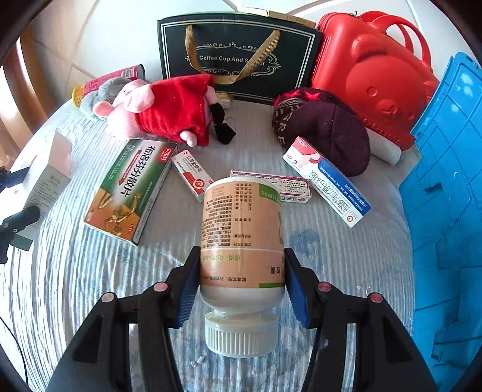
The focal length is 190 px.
Is the white plastic pill bottle seen at [241, 283]'s width under 2 cm?
Nope
Please tell me the depth of the white plastic pill bottle seen at [241, 283] as seen from the camera. Use centimeters.
8.4
